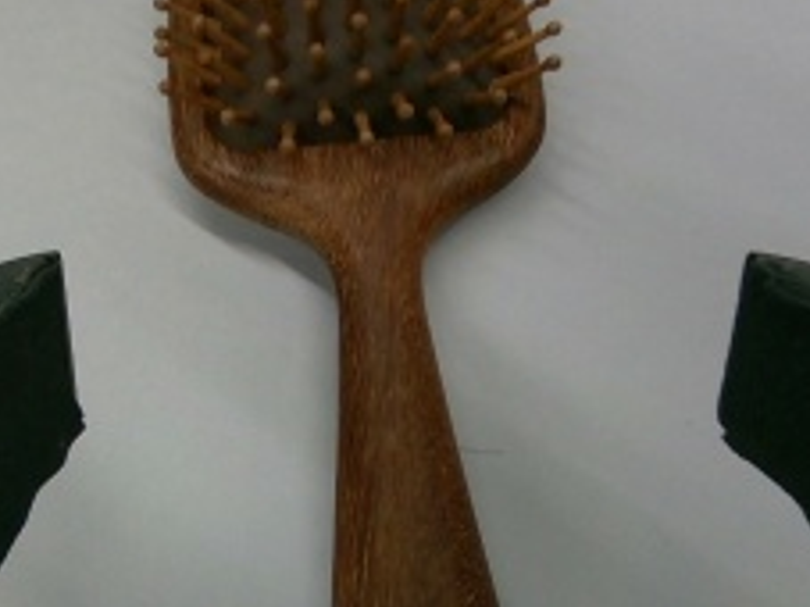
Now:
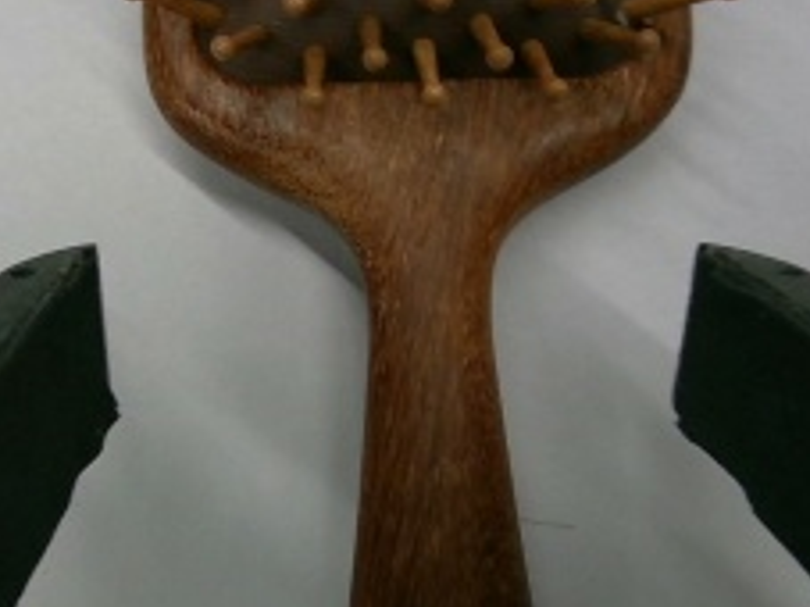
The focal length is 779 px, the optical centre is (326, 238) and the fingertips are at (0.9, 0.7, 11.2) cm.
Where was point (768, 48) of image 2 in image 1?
[609, 113]
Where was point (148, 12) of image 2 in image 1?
[173, 106]
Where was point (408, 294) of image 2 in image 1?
[362, 277]
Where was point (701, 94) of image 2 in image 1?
[562, 145]
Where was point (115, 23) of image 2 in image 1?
[150, 129]
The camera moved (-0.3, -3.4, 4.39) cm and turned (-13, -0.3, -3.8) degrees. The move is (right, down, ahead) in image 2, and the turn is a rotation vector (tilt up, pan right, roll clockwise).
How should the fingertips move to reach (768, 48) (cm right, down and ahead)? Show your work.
In image 1: (609, 113)
Lens distortion: small
With the camera's turn undone = (609, 113) rotated by (13, 0.3, 3.8) degrees = (646, -58)
Parallax in x = 646 - 768 = -122 px
Pixels from centre = 646 - 326 = 320 px
Depth = (focal length · move right - pixels from centre · move ahead) / parallax = (779 · (-0.3) - 320 · 4.39) / (-122) = (-233.7 - 1404.8) / (-122) = -1638.5 / (-122) = 13.4 cm
Right of the camera = (x - centre x) · depth / focal length = (768 - 326) · 13.4 / 779 = 7.6 cm
Down from the camera = (y - centre y) · depth / focal length = (48 - 238) · 13.4 / 779 = -3.3 cm
Offset = (right, down, depth) - fingertips = (7.6, -3.3, 13.4) - (0.9, 0.7, 11.2) = (6.7, -4.0, 2.2) cm
Between the fingers? no
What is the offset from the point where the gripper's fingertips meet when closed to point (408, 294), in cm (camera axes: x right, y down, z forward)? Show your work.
In image 1: (362, 277)
Lens distortion: small
With the camera's turn undone = (362, 277) rotated by (13, 0.3, 3.8) degrees = (370, 101)
Parallax in y = 101 - 294 = -193 px
Pixels from centre = 101 - 238 = -137 px
Depth = (focal length · move down - pixels from centre · move ahead) / parallax = (779 · (-3.4) - (-137) · 4.39) / (-193) = (-2648.6 - (-601.43)) / (-193) = -2047.17 / (-193) = 10.6 cm
Right of the camera = (x - centre x) · depth / focal length = (408 - 326) · 10.6 / 779 = 1.1 cm
Down from the camera = (y - centre y) · depth / focal length = (294 - 238) · 10.6 / 779 = 0.8 cm
Offset = (right, down, depth) - fingertips = (1.1, 0.8, 10.6) - (0.9, 0.7, 11.2) = (0.2, 0.1, -0.6) cm
Between the fingers? yes
